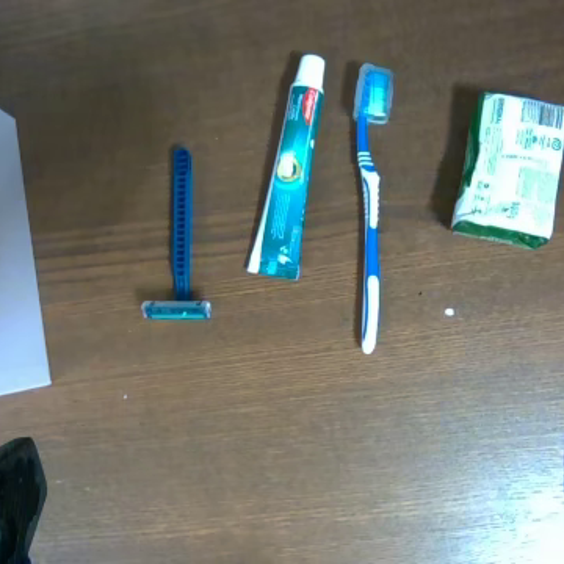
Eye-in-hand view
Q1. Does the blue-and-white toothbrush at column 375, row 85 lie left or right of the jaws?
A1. right

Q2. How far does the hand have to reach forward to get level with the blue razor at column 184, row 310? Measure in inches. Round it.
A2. 9

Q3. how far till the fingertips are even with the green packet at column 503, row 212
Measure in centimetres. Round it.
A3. 22

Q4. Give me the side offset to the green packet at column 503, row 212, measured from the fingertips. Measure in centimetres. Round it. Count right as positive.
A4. 13

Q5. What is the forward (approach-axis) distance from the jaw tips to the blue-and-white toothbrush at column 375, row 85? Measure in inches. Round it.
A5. 11

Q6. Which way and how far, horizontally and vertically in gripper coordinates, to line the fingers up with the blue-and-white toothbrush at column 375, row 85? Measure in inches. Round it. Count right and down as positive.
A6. (2, -2)

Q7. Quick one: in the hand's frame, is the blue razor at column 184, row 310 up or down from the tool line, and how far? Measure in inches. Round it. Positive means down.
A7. 3

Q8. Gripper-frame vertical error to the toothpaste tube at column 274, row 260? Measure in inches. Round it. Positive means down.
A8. 2

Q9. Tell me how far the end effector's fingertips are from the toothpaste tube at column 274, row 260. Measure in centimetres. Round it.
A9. 24

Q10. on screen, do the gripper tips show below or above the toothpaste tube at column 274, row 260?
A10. below

